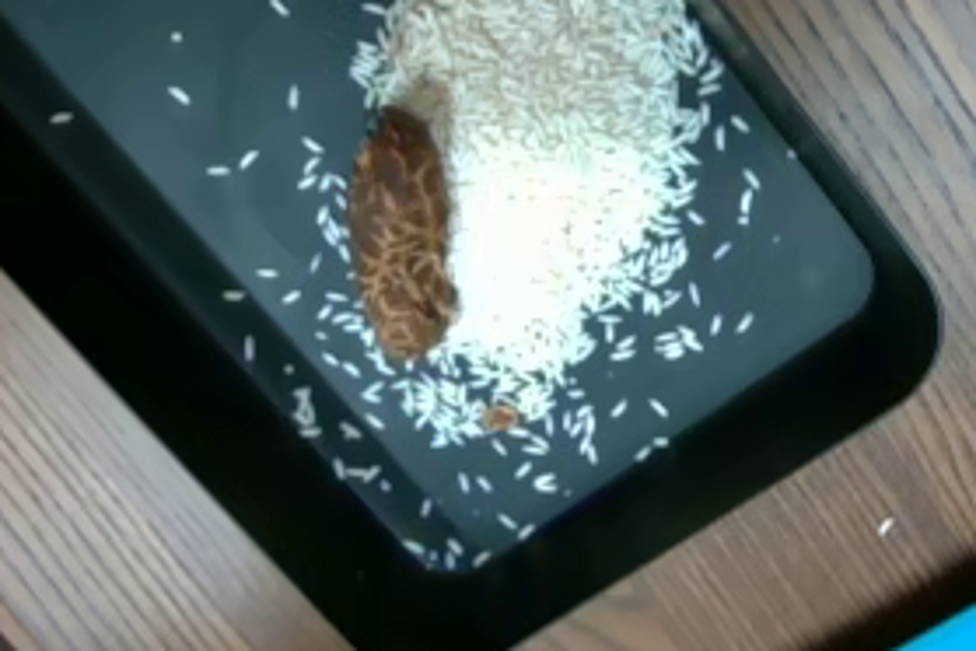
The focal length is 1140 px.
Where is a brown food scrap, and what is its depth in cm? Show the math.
Pixel: (397, 201)
Edge pixels: (396, 109), (406, 358)
Apparent size = √((406 - 396)² + (358 - 109)²) = 249 px
Actual size ≈ 6.6 cm
Depth = focal length · actual size / apparent size = 1140 · 6.6 / 249 = 30.2 cm
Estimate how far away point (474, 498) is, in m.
0.34
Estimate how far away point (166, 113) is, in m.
0.31
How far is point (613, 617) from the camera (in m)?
0.35
